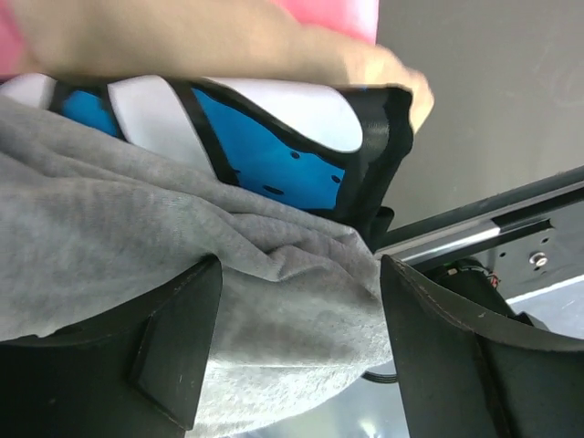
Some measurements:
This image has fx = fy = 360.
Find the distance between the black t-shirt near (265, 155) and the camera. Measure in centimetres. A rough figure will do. roughly 12 cm
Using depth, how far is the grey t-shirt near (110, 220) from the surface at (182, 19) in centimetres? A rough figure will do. roughly 7 cm
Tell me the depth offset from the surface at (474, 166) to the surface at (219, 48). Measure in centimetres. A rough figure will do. roughly -14 cm
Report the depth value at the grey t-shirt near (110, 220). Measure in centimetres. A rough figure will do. roughly 12 cm
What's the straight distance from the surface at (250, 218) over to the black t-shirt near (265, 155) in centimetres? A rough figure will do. roughly 3 cm
